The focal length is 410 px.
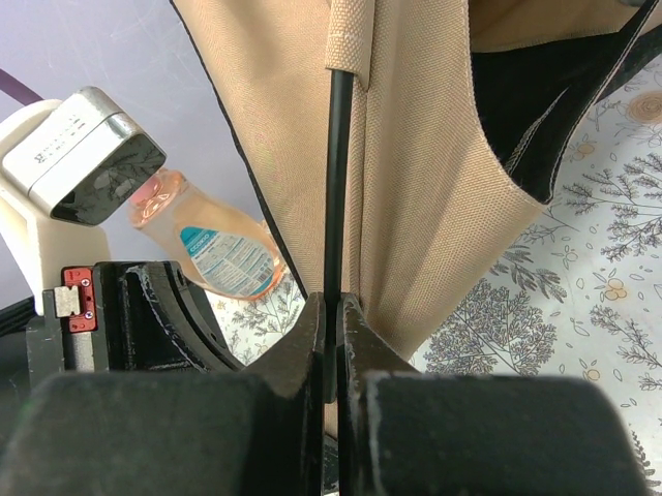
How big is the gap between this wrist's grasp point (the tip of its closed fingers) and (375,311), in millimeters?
17

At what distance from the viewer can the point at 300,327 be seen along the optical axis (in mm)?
107

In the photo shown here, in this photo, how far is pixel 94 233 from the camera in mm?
157

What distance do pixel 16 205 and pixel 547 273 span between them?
13.42 inches

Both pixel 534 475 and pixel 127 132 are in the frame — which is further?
pixel 127 132

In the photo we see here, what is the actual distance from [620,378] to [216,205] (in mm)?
351

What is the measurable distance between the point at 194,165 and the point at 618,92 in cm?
46.3

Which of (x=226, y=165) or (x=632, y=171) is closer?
(x=632, y=171)

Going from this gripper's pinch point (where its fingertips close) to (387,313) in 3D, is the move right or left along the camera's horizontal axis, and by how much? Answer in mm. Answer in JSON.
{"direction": "right", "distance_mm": 20}

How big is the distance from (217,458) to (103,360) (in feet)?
0.382

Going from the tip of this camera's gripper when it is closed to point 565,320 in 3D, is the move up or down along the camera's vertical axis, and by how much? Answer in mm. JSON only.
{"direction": "down", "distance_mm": 32}

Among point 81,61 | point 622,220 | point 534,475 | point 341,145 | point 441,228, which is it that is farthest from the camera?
point 81,61

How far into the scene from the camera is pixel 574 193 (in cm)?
35.1

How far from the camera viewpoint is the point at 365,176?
125mm

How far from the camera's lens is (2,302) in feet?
1.612

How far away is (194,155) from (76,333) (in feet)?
1.335

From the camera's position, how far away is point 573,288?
0.312 meters

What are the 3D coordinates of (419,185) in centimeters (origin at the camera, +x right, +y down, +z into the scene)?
(2.8, -2.2, 13.5)

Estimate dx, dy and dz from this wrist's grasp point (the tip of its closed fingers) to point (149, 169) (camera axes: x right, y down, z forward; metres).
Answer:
(-0.077, -0.054, 0.021)

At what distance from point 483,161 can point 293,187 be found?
0.072m

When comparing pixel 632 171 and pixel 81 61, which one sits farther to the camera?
pixel 81 61

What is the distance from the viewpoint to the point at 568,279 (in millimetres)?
318

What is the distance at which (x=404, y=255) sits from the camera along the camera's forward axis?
0.139m

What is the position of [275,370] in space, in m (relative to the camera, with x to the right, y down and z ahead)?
(-0.012, 0.023, 0.078)

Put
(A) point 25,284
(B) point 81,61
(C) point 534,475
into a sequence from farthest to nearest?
(A) point 25,284 > (B) point 81,61 > (C) point 534,475

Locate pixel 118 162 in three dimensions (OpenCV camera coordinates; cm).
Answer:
(-7.9, -3.3, 14.7)

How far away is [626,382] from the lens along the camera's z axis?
10.54 inches
